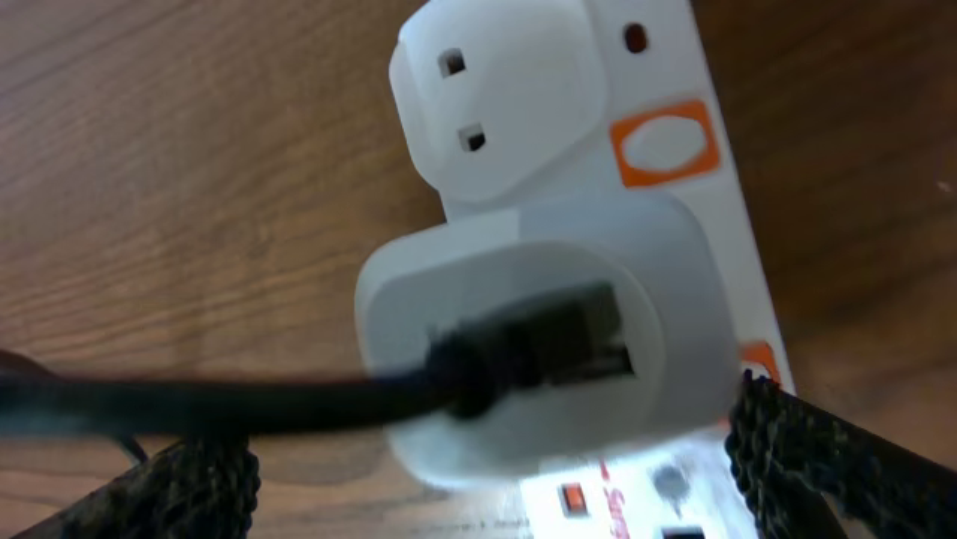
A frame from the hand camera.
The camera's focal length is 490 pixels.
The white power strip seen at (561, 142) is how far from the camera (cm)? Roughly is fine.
11 cm
